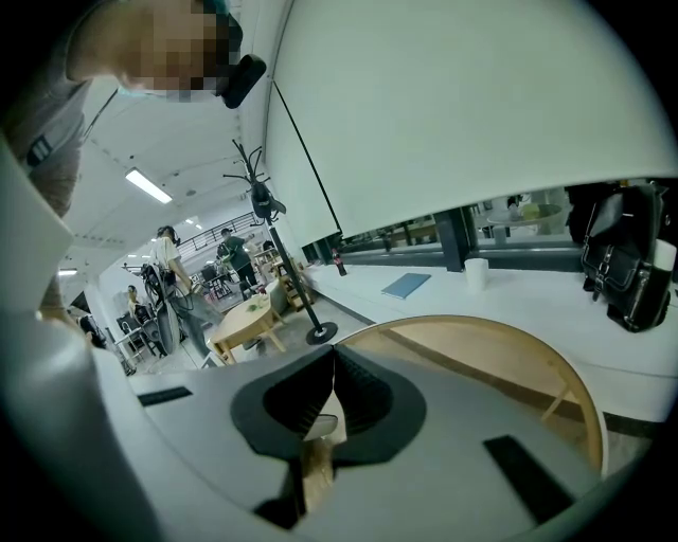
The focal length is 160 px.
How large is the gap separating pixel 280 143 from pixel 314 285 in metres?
1.889

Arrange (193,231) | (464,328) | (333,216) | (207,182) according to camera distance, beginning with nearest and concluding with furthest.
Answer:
(464,328) < (333,216) < (207,182) < (193,231)

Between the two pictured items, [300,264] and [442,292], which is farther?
[300,264]

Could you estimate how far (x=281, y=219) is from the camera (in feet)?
9.470

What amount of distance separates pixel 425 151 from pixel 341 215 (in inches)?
30.97

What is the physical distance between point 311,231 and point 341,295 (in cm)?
94.3

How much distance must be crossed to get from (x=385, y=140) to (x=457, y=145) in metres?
0.328

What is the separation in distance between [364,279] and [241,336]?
0.935 metres

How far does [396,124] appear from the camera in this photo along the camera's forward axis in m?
0.500

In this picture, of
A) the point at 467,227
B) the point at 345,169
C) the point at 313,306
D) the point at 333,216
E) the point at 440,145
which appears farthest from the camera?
the point at 313,306

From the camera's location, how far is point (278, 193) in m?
2.578

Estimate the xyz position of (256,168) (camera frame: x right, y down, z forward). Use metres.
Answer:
(-1.506, -1.921, 2.605)

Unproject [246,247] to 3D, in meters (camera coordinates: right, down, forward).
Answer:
(-2.129, -0.517, 3.529)

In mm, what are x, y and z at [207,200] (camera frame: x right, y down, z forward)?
(-3035, -1617, 3028)

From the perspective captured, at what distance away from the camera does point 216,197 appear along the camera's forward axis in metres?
3.123

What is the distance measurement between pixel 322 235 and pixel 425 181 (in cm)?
126.8

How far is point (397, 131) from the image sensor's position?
517 mm

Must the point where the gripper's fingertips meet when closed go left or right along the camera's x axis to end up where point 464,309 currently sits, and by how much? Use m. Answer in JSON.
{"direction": "right", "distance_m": 0.425}

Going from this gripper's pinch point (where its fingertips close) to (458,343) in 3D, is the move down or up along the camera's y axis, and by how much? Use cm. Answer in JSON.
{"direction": "down", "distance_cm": 12.6}

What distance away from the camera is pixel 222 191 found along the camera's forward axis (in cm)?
315.2

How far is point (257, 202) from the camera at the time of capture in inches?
40.81

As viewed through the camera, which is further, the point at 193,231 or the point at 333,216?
the point at 193,231

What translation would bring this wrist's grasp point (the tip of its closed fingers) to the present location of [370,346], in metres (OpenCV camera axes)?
(0.110, 0.178, 0.336)

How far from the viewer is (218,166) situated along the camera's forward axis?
2392 millimetres

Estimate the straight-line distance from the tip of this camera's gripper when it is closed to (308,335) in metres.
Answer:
1.413

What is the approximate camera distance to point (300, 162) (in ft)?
4.517

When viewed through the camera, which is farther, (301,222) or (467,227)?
(301,222)
